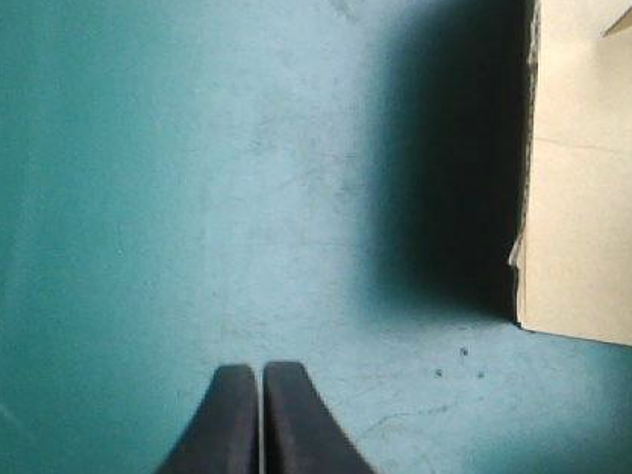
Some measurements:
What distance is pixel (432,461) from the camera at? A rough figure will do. 0.28 m.
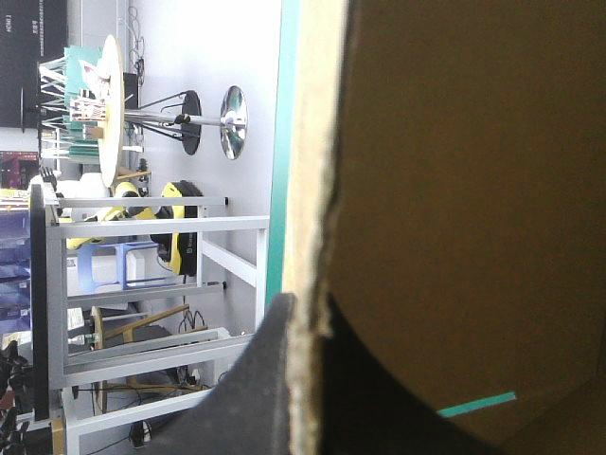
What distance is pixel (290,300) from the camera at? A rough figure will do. 0.11 m.
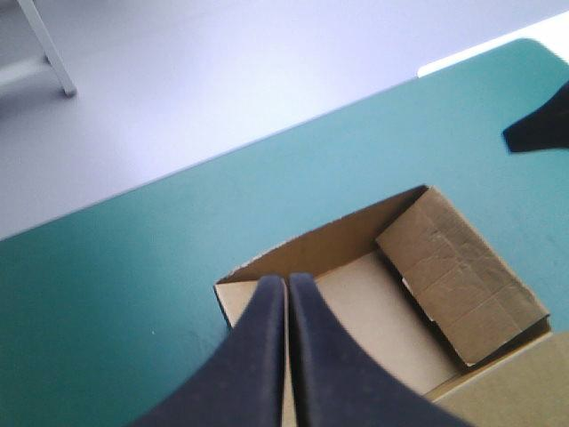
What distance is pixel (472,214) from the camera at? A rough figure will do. 0.60 m.
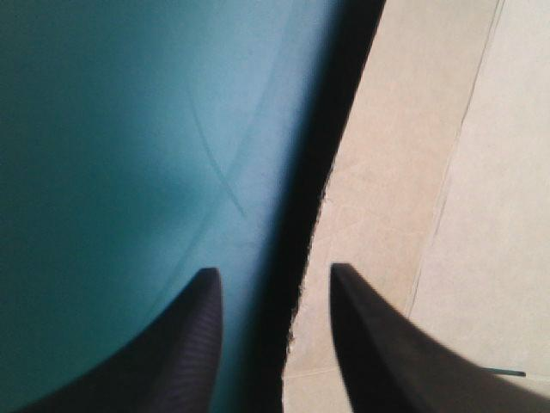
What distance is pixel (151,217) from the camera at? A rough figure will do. 0.23 m.
